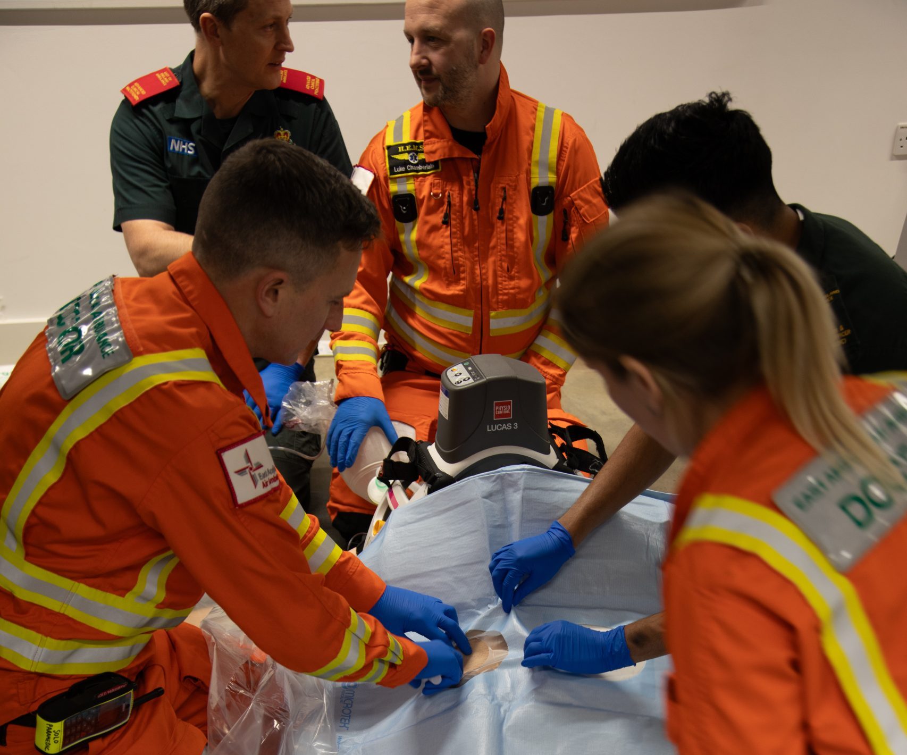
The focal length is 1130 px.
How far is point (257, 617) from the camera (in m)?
1.71
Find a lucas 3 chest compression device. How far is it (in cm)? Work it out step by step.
Location: (490, 428)
Endpoints: (391, 448), (598, 434)
Span in pixels = √((598 − 391)² + (448 − 434)²) = 207 px
Real span ≈ 38.8 cm
Depth = focal length × real span ÷ span in pixels = 1130 × 38.8 ÷ 207 = 211.8 cm
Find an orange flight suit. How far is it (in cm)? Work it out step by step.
Location: (466, 251)
Endpoints: (332, 513), (539, 102)
Span in pixels = √((539 − 332)² + (513 − 102)²) = 460 px
Real span ≈ 103.6 cm
Depth = focal length × real span ÷ span in pixels = 1130 × 103.6 ÷ 460 = 254.5 cm
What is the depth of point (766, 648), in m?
1.38
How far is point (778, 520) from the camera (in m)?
1.40
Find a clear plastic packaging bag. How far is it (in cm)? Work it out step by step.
Location: (309, 407)
Endpoints: (291, 429), (332, 378)
Span in pixels = √((332 − 291)² + (429 − 378)²) = 65 px
Real span ≈ 15.8 cm
Depth = focal length × real span ÷ span in pixels = 1130 × 15.8 ÷ 65 = 274.7 cm
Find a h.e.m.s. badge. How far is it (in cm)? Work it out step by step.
Location: (409, 160)
Endpoints: (387, 156), (440, 165)
Span in pixels = √((440 − 387)² + (165 − 156)²) = 54 px
Real span ≈ 12.0 cm
Depth = focal length × real span ÷ span in pixels = 1130 × 12.0 ÷ 54 = 251.1 cm
